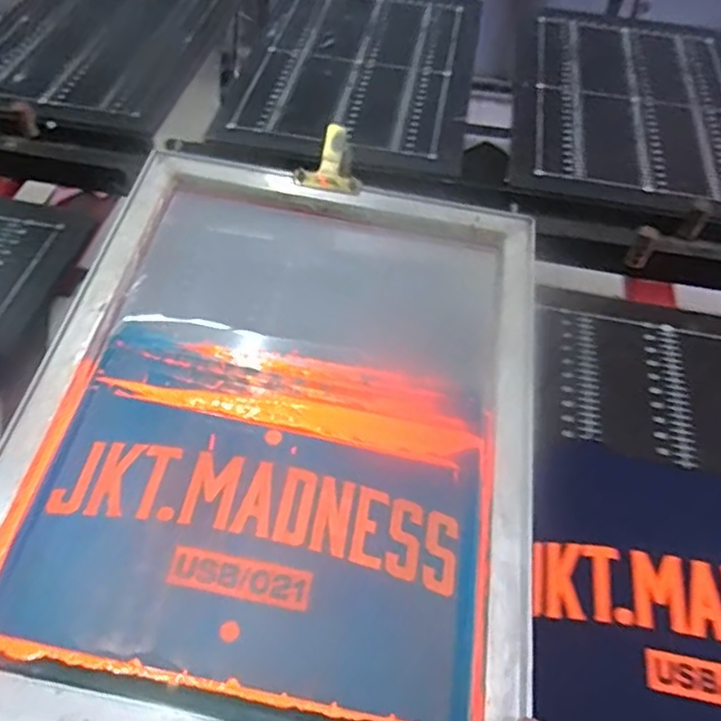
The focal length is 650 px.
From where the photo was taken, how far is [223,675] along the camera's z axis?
0.493m

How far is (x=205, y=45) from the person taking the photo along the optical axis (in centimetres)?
110.8

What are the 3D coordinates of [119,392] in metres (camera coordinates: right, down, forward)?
(-0.234, 0.031, 0.615)

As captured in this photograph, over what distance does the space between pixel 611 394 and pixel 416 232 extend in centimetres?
29.0

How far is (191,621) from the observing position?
1.683 ft

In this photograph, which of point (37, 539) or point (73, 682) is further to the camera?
point (37, 539)

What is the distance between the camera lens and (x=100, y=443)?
1.918 feet

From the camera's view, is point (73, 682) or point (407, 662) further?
point (407, 662)

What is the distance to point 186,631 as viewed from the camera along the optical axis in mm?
509

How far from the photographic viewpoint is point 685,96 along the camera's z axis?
1.110 metres

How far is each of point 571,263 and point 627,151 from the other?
0.292 meters

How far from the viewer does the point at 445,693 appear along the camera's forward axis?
0.507 m

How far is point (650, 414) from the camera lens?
0.728m

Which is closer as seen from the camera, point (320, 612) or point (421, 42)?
point (320, 612)

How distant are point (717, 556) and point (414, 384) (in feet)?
1.075

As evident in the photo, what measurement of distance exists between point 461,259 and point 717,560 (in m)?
0.400

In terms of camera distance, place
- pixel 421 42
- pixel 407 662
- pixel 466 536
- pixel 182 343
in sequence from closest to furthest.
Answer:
pixel 407 662 < pixel 466 536 < pixel 182 343 < pixel 421 42

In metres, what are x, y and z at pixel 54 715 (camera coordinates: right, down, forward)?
(-0.211, 0.245, 0.435)

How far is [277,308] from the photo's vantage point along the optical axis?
0.779 metres

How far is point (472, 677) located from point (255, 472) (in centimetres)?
24.8

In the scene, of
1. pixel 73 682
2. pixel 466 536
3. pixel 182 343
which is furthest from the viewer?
pixel 182 343

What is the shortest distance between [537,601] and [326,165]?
535 millimetres

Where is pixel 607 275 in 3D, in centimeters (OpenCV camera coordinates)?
(32.5, -11.2, 87.2)
